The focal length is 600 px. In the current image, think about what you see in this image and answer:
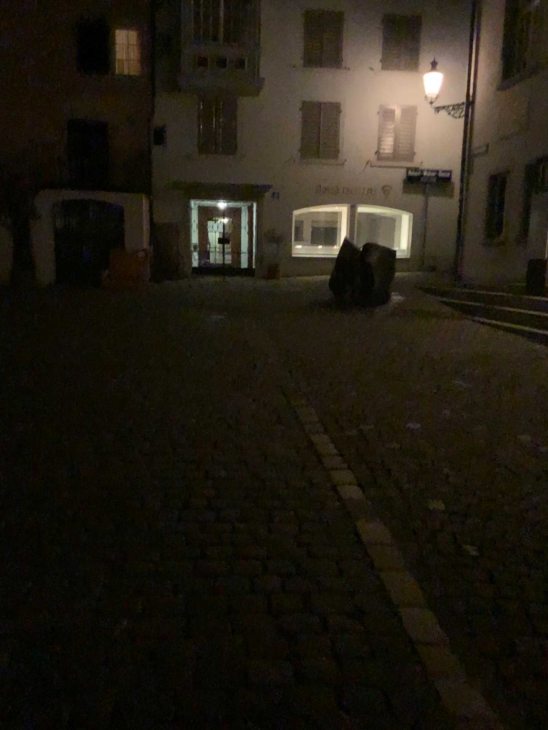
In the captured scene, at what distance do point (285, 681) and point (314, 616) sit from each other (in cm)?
36

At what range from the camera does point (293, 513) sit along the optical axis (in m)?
2.94

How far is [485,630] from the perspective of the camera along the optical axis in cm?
213

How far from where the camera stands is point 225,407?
4578mm

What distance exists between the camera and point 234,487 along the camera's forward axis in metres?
3.19

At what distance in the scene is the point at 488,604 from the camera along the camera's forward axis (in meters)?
2.28

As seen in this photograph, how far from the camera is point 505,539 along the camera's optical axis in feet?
9.04

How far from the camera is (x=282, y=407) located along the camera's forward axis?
15.1ft

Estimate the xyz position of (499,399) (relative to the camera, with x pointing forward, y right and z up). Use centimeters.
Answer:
(477, 179, -33)

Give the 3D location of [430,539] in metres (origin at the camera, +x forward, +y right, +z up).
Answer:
(2.76, 0.72, -0.83)

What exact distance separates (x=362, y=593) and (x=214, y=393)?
281 cm

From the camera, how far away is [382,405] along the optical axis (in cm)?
465

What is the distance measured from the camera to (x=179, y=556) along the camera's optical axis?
8.23ft

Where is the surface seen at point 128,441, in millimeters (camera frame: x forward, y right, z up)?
(3783, -904, -533)
